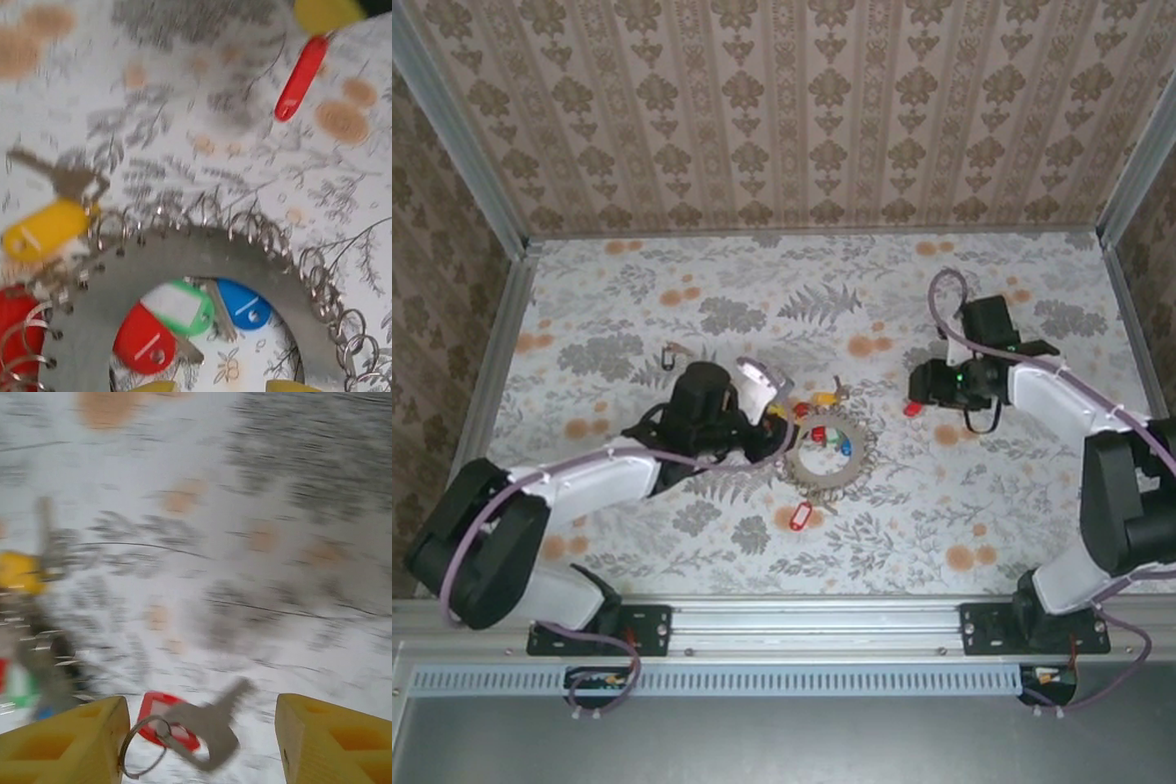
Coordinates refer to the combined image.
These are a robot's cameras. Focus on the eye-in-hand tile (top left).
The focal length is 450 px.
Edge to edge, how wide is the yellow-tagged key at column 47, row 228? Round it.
Around 2 cm.
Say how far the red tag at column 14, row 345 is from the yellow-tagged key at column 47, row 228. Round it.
Around 6 cm.
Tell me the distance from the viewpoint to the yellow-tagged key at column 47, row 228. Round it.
Around 21 cm.
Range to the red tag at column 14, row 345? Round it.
Around 18 cm.
